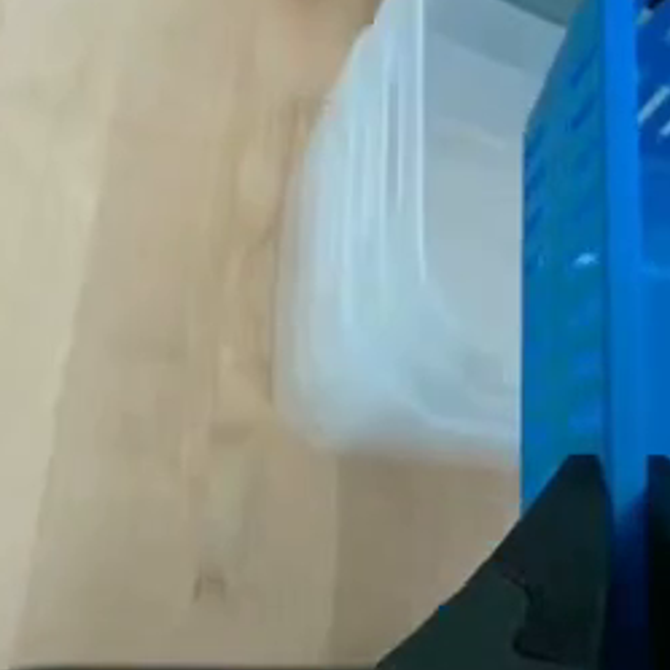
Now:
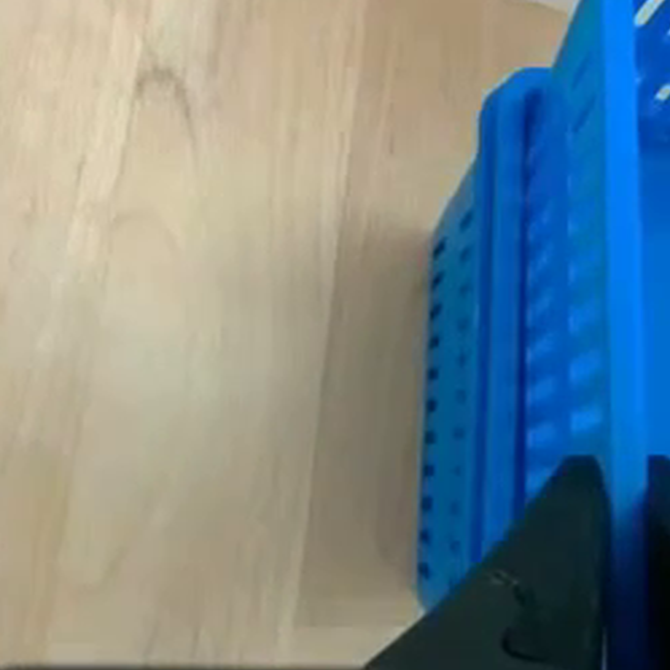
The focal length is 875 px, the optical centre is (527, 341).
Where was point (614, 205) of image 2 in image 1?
moved
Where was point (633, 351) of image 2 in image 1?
moved
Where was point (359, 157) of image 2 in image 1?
[339, 607]
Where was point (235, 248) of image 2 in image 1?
out of view
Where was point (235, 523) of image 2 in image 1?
out of view
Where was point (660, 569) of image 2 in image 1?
on the gripper
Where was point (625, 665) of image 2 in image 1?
on the gripper
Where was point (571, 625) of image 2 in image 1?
on the gripper
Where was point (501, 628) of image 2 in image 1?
on the gripper
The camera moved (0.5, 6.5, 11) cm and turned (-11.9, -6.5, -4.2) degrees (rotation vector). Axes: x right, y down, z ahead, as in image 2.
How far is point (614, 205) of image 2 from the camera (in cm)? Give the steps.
In image 1: it moved, so can't triangulate
Estimated depth ≈ 10.3 cm
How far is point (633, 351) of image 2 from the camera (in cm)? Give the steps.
In image 1: it moved, so can't triangulate
Estimated depth ≈ 9.8 cm
